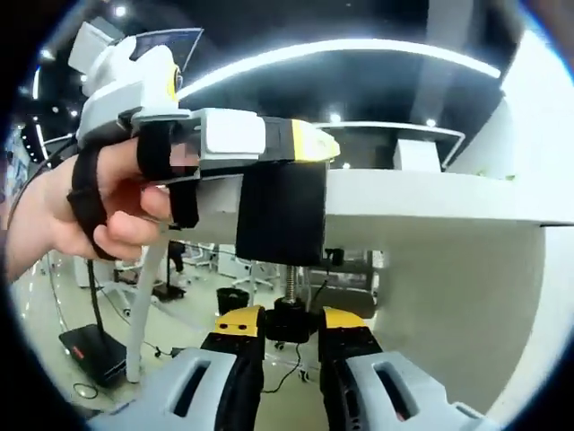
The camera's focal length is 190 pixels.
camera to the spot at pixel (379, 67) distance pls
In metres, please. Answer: Roughly 1.725 meters.
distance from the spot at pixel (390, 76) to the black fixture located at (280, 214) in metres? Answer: Roughly 2.855 meters.
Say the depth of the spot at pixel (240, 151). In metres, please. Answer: Roughly 0.082 meters.
